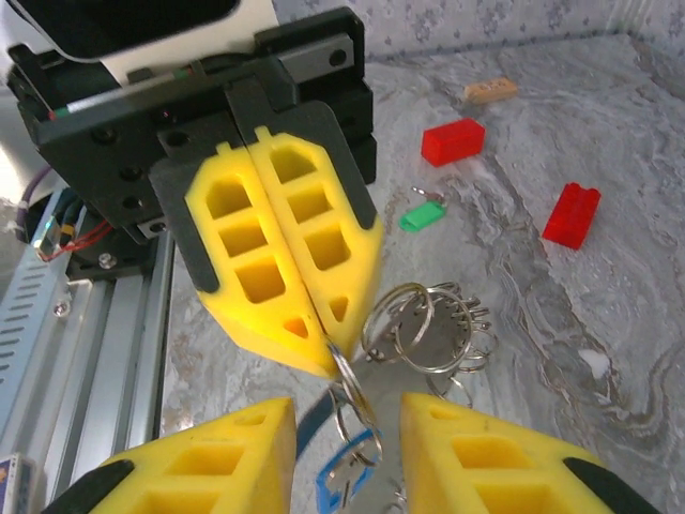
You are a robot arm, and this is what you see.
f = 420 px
In pixel coordinates, is x of the red block at (567, 229) minus x of the green key at (431, 211) negative or positive? Positive.
From the camera's view, is it false that the red block at (567, 229) is to the right of the gripper? No.
